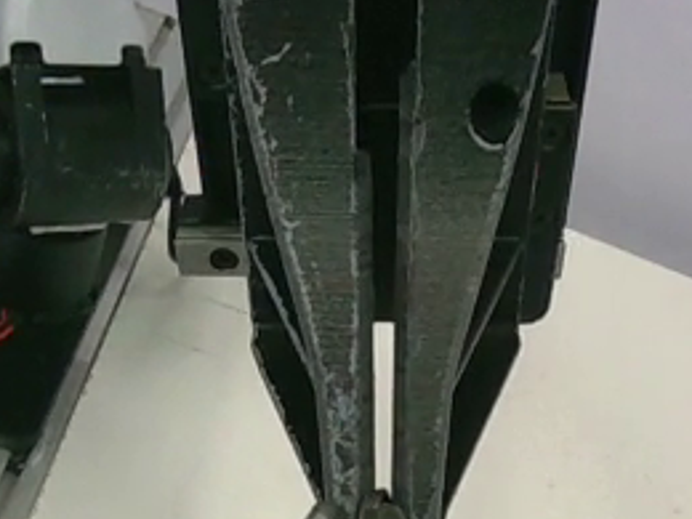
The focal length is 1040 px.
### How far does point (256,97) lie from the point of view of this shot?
About 15.8 cm.

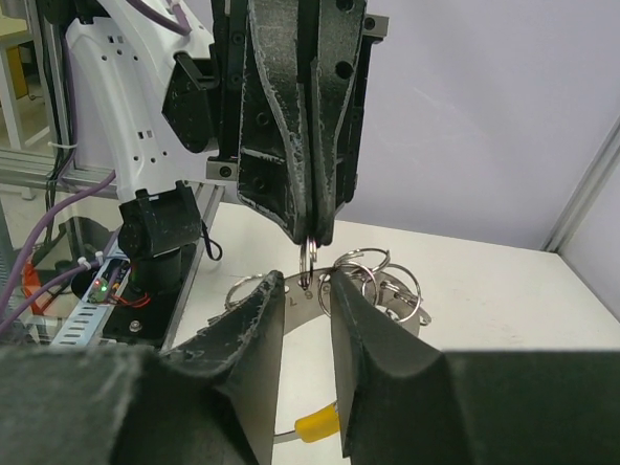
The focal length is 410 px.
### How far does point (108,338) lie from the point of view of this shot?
About 46.5 cm.

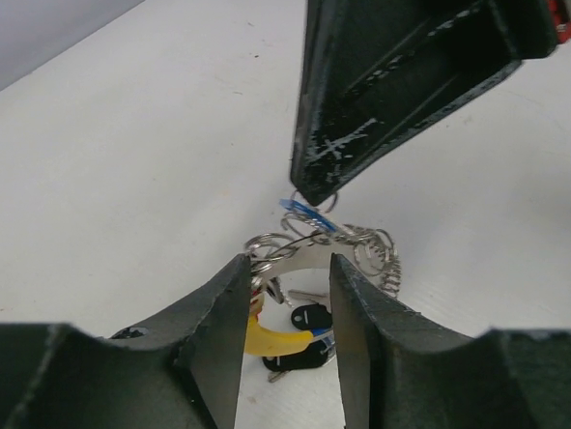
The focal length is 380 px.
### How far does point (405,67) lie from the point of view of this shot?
About 12.0 cm.

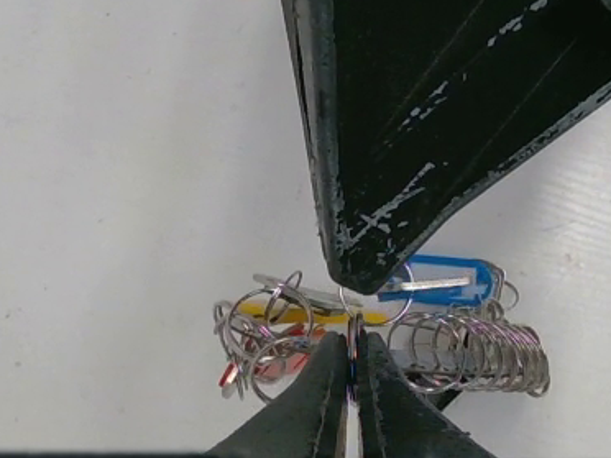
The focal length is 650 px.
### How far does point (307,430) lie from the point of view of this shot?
About 8.7 cm.

